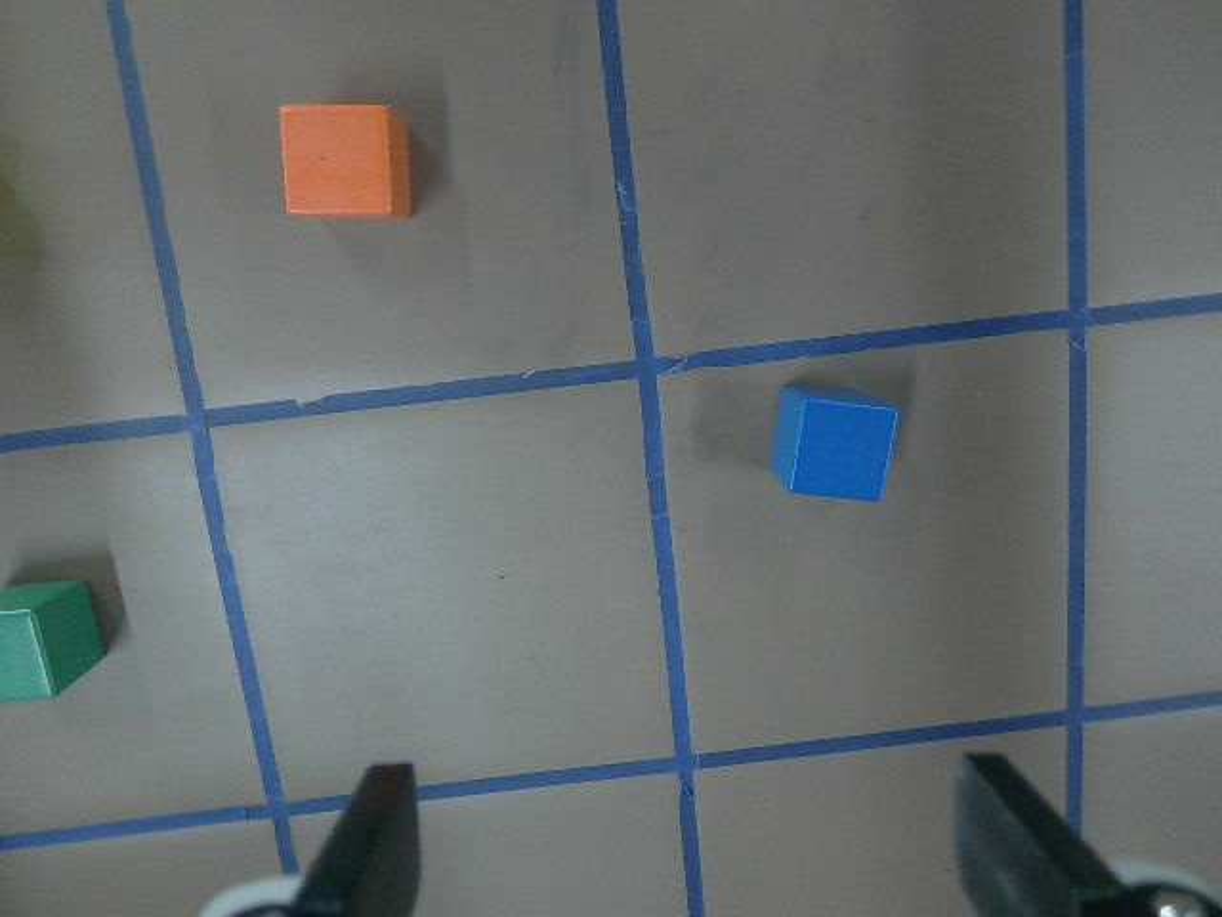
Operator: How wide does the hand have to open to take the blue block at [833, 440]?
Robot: Maybe 6.1 centimetres.
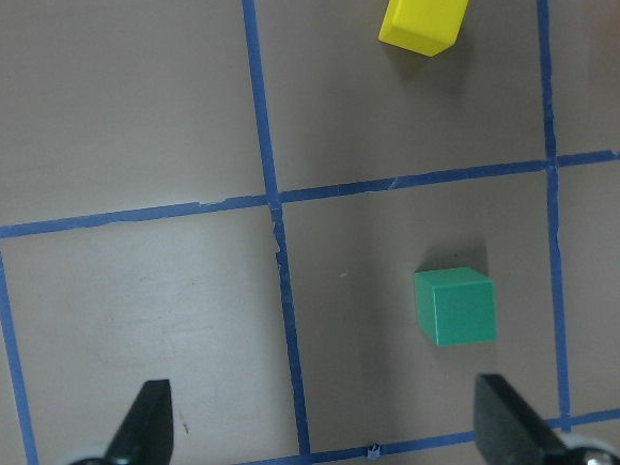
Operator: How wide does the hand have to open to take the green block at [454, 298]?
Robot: Maybe 6.2 centimetres.
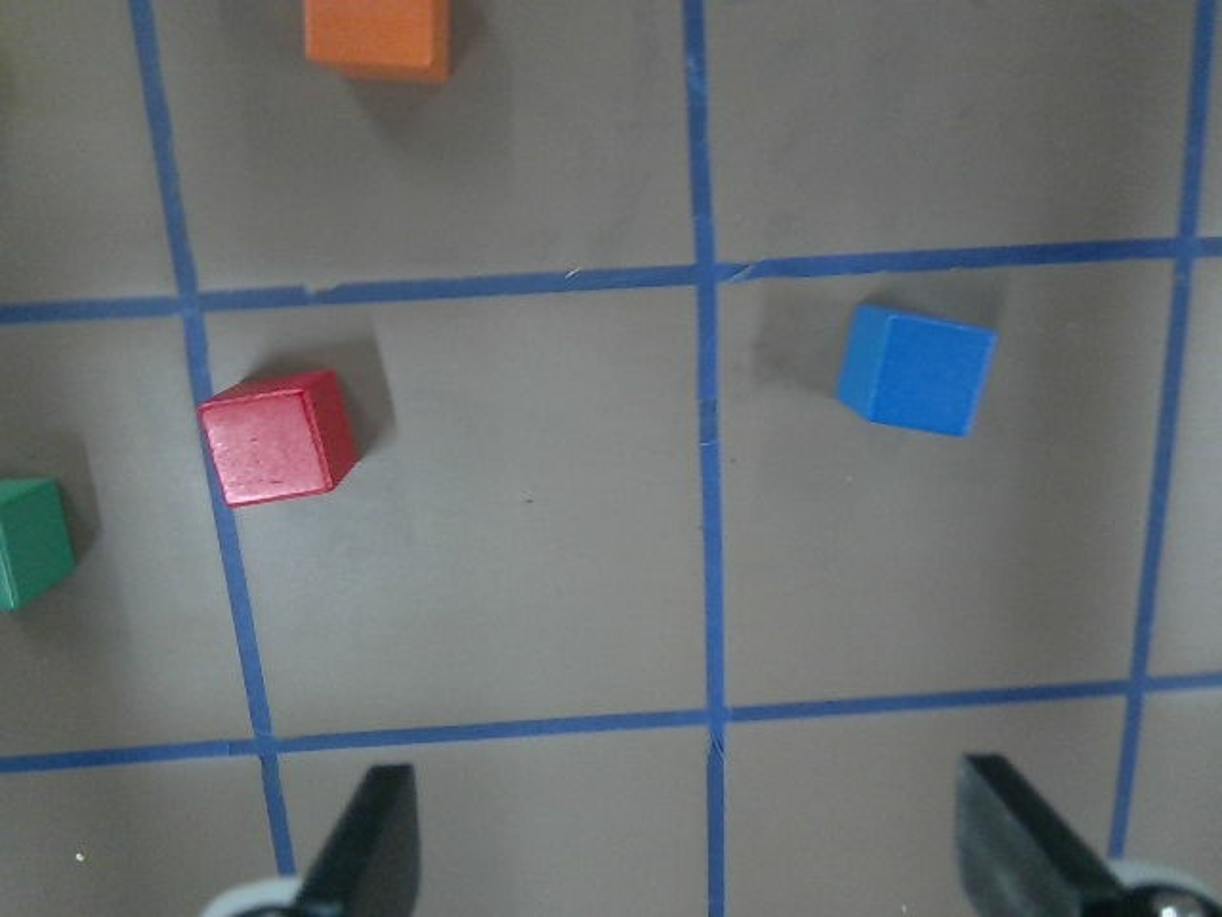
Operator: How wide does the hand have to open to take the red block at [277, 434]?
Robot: Maybe 6.3 centimetres.
